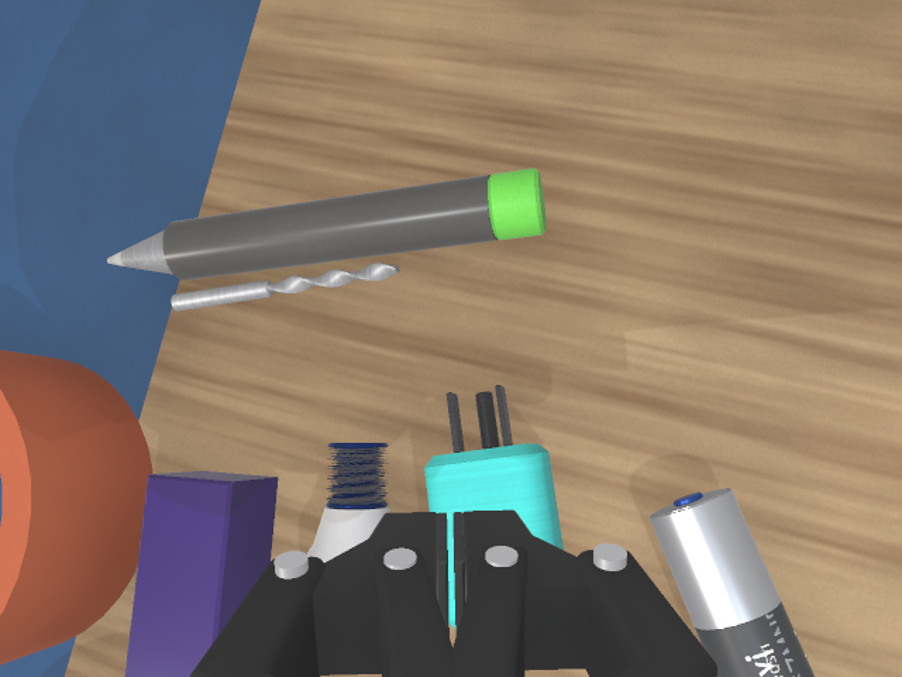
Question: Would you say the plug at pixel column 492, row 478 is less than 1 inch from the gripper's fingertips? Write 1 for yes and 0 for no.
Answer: 0

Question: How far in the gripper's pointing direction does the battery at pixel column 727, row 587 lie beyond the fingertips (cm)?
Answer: Approximately 3.5 centimeters.

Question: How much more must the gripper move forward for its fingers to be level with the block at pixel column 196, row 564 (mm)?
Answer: Approximately 59 millimeters.

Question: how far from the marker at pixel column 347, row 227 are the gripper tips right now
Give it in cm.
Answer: Approximately 10.8 centimeters.

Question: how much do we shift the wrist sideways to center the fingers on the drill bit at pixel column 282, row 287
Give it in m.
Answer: Left by 0.050 meters.

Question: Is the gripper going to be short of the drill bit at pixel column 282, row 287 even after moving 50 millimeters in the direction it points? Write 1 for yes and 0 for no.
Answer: 1

